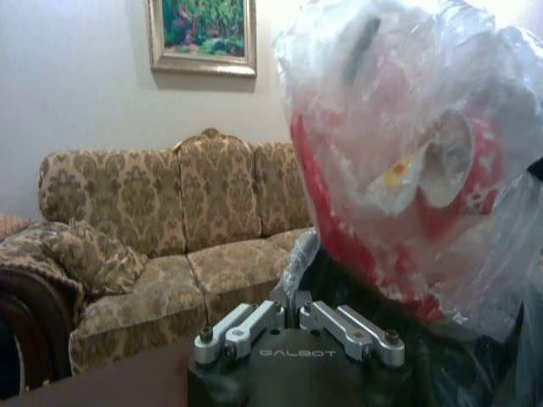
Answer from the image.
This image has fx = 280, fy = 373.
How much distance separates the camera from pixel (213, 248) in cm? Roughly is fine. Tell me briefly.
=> Estimated at 181 cm.
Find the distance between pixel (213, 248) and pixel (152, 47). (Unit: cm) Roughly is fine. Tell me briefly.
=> I'd say 115 cm.
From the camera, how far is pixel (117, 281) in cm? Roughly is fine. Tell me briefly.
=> The camera is 128 cm from pixel (117, 281).
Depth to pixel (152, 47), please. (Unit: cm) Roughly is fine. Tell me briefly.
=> That's 194 cm.
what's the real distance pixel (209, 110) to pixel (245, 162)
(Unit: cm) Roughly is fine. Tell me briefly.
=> It's about 47 cm.
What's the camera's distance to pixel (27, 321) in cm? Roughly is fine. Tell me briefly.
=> Pixel (27, 321) sits about 103 cm away.
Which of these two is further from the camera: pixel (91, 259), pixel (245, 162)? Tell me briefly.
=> I think pixel (245, 162).
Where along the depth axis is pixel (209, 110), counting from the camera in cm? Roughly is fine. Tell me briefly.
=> Maybe 218 cm.
